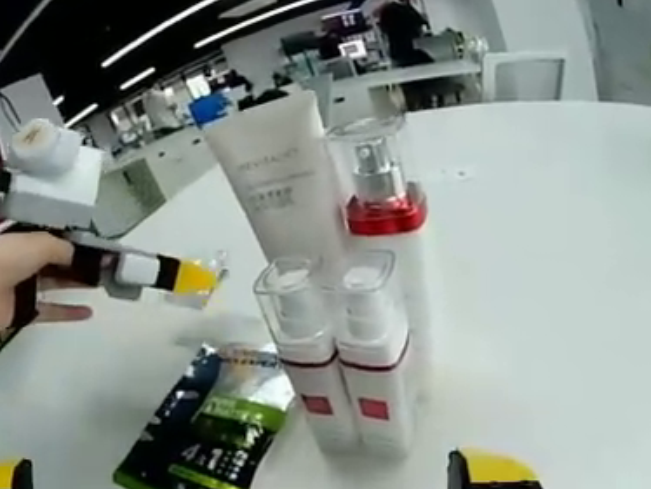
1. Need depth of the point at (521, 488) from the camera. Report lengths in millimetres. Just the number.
71
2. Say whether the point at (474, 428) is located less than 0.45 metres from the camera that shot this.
Yes.
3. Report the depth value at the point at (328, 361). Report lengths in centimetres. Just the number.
15.9
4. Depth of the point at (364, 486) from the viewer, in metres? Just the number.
0.174
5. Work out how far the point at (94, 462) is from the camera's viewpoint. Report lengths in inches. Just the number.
8.5
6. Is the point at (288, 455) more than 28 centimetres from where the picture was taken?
No.
